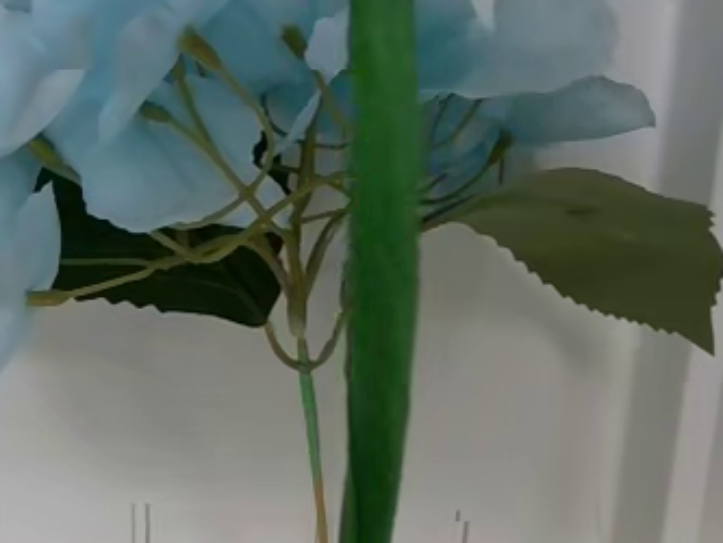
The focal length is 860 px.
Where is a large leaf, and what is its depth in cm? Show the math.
Location: (606, 244)
Opposite edges: (479, 197), (720, 284)
Size in the image = √((720 − 479)² + (284 − 197)²) = 256 px
Physical size ≈ 6.3 cm
Distance = focal length × physical size ÷ size in the image = 860 × 6.3 ÷ 256 = 21.2 cm
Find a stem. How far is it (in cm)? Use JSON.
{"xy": [307, 389], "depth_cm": 27.3}
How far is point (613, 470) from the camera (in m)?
0.298
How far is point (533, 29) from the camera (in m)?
0.213
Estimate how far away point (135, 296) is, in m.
0.230
